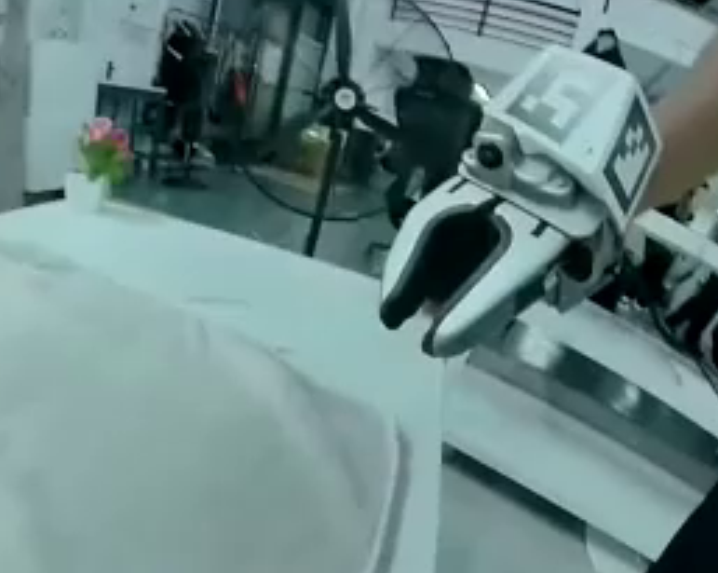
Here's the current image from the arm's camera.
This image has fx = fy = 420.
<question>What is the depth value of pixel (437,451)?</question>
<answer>32.3 cm</answer>
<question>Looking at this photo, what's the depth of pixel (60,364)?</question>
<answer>26.3 cm</answer>
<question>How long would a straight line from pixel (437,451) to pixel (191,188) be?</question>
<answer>359.8 cm</answer>
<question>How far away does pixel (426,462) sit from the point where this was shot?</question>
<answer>30.5 cm</answer>
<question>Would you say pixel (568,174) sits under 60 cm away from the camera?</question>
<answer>yes</answer>
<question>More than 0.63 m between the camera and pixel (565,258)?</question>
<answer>no</answer>
